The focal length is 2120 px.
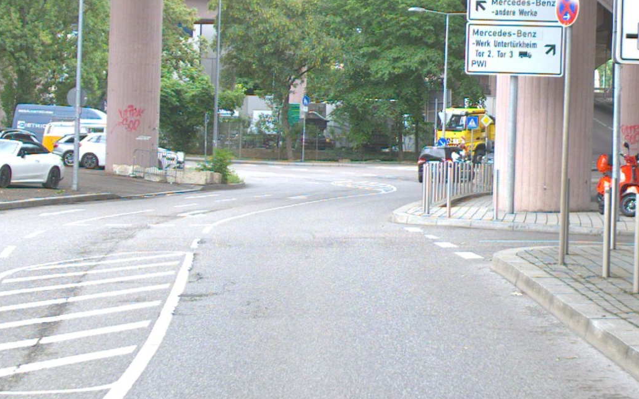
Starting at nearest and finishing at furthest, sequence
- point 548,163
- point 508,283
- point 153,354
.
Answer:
point 153,354 < point 508,283 < point 548,163

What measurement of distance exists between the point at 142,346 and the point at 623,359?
364 centimetres

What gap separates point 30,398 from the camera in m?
12.9

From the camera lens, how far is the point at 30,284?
72.5ft

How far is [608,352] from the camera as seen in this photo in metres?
15.7

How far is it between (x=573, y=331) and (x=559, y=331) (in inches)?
4.7

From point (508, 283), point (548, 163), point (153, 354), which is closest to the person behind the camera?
point (153, 354)

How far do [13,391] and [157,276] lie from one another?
33.6 feet

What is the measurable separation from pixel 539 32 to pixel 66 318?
2418 cm

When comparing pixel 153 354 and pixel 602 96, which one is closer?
pixel 153 354

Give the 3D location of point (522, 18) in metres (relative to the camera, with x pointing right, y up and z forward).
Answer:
(3.96, 3.50, 41.27)

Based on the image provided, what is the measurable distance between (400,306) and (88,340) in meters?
4.15

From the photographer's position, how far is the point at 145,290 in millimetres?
21364

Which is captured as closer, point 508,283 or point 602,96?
point 508,283

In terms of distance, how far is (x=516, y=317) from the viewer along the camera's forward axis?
1870 cm

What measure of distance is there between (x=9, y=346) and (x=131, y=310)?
3246 millimetres

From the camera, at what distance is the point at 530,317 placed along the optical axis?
18726mm

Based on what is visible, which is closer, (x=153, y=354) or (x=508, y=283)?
(x=153, y=354)

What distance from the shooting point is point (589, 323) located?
57.5ft

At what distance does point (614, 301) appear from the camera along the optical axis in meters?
18.3

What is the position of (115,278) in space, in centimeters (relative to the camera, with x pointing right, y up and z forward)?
(-224, -86, 2339)

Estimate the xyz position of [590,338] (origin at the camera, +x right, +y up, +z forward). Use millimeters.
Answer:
(2162, -1104, 16887)

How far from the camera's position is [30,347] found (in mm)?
15822
